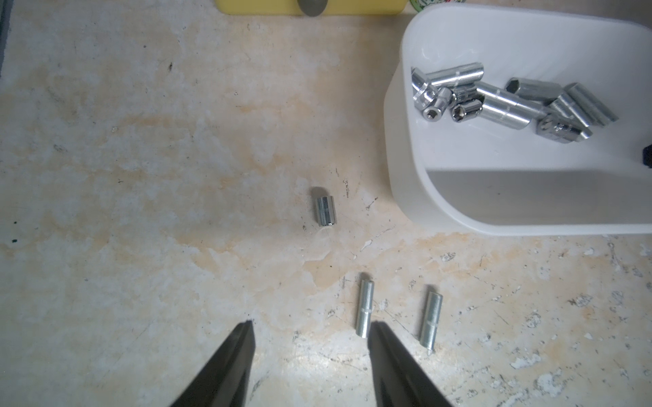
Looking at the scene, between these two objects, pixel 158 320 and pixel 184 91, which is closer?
pixel 158 320

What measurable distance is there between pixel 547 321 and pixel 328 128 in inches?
10.98

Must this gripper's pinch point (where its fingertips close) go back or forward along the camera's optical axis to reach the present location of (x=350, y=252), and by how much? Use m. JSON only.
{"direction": "forward", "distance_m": 0.125}

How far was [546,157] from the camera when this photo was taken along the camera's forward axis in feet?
0.766

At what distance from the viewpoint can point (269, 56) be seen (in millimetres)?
237

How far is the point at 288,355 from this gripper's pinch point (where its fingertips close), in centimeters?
14.1

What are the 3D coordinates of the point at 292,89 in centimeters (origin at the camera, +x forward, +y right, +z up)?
(23.4, -2.5, 11.1)

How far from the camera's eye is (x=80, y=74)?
229mm

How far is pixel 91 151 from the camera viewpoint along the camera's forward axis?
0.725ft

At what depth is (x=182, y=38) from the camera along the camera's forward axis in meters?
0.236

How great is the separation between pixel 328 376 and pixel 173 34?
35.2 centimetres

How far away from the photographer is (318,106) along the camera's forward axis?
0.234 meters

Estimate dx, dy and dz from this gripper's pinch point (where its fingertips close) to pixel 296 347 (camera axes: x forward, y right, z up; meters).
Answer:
(0.115, -0.019, -0.073)

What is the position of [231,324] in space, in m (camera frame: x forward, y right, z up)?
(0.209, -0.078, -0.103)

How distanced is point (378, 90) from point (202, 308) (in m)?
0.264

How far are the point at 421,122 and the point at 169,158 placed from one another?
0.253m

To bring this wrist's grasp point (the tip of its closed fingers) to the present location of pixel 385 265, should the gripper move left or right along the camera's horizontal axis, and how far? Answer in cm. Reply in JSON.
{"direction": "right", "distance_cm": 6.6}

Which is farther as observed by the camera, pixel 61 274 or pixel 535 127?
pixel 535 127

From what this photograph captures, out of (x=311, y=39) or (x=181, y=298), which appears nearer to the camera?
(x=181, y=298)

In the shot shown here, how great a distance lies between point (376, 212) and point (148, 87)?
0.256m

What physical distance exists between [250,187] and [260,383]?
168 millimetres

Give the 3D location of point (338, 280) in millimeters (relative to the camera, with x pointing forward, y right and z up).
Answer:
(217, 21, -69)

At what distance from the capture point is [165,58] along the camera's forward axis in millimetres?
233

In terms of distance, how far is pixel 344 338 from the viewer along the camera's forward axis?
21.2cm

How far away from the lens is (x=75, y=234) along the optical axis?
212mm
